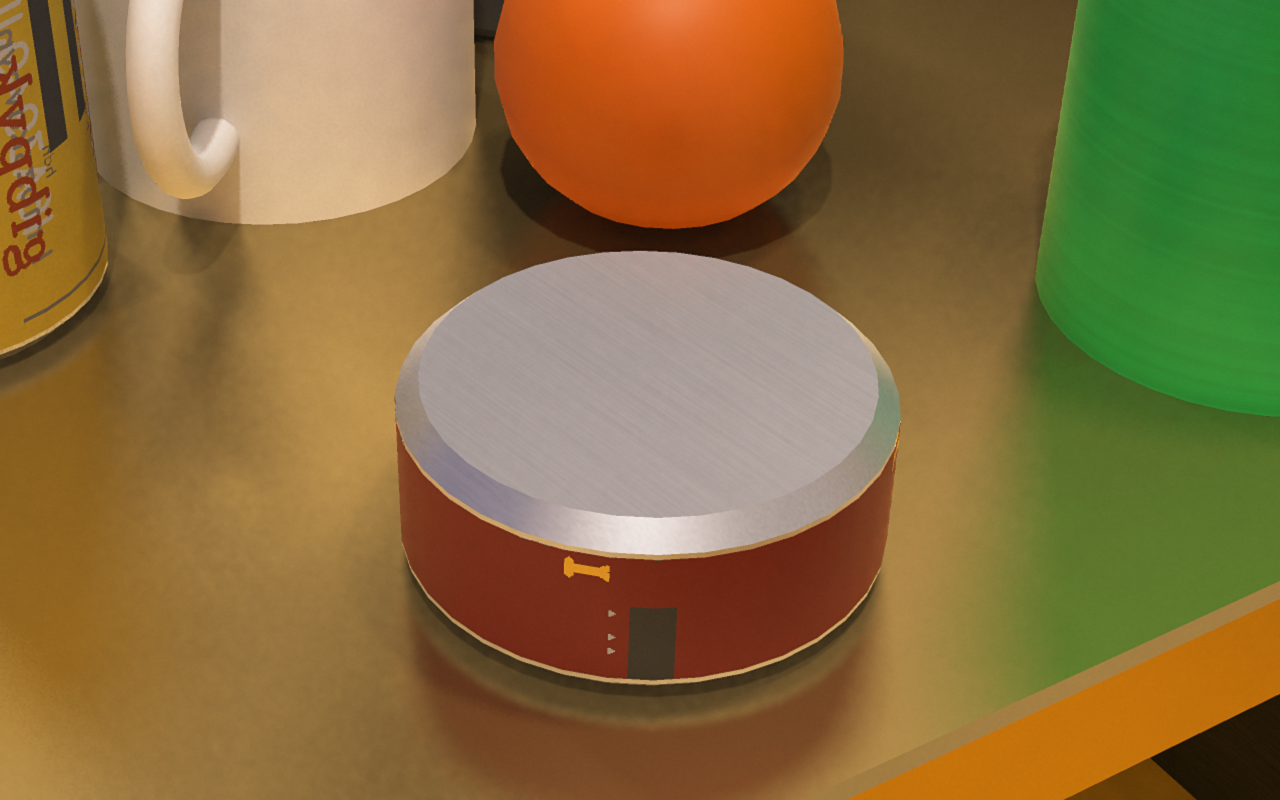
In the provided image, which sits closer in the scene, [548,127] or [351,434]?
[351,434]

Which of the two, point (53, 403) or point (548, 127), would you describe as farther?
point (548, 127)

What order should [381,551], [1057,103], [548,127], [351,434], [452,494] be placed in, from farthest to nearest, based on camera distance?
[1057,103] > [548,127] > [351,434] > [381,551] > [452,494]

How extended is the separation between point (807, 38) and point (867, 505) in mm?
123

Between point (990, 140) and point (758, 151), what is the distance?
90 millimetres

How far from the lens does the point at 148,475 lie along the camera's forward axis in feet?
1.297

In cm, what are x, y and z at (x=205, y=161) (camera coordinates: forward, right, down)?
(43.6, -8.7, -4.8)

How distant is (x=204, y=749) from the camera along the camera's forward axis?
1.115ft

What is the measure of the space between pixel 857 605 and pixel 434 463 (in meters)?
0.075

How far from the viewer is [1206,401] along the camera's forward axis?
1.381 feet

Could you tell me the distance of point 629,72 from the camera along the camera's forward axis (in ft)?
1.395

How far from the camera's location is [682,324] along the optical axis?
0.377 metres

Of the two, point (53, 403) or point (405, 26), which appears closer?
point (53, 403)

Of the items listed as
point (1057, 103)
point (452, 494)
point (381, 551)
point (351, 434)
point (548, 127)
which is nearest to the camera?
point (452, 494)

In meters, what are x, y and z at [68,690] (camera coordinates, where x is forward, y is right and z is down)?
(0.350, -0.092, 0.047)

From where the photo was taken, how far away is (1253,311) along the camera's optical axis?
407mm

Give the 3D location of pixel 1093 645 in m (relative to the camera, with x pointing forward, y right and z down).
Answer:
(0.365, 0.076, 0.041)

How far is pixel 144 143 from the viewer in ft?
1.363

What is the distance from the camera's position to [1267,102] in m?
0.383

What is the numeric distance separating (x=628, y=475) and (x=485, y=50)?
8.64 inches

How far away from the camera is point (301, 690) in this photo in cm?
35.1
